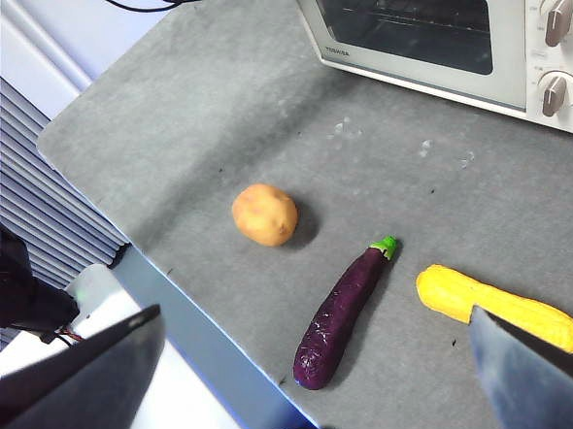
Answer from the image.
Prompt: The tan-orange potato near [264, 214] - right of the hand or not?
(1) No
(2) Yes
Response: (1)

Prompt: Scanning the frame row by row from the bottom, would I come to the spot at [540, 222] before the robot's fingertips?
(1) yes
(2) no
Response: (2)

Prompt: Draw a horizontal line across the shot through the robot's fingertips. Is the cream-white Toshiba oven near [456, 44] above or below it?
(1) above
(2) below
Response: (1)

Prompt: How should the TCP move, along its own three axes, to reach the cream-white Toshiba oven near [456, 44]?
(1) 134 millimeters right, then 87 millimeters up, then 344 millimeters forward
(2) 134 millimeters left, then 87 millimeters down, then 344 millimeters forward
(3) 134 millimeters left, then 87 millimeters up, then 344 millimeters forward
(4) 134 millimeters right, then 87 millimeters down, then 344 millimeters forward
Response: (1)

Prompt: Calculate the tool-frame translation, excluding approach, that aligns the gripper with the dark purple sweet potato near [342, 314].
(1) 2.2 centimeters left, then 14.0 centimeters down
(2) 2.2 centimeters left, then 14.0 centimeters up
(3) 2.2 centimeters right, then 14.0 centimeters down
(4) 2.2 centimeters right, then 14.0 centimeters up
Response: (3)

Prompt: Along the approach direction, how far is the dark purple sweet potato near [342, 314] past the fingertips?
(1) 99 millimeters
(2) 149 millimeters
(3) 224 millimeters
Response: (3)

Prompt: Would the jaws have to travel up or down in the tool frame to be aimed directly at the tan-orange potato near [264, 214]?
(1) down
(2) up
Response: (1)

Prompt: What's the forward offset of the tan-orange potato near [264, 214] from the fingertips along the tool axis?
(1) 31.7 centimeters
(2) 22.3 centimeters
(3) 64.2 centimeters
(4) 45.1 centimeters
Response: (1)

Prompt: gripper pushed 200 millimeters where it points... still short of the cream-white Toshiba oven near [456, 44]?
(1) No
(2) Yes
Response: (2)

